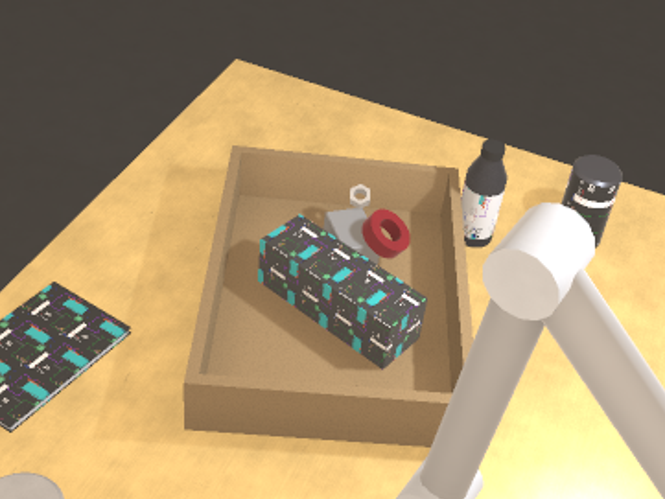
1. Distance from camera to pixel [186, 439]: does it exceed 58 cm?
yes
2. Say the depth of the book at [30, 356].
It's about 111.8 cm away.
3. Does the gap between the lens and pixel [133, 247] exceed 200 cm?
no
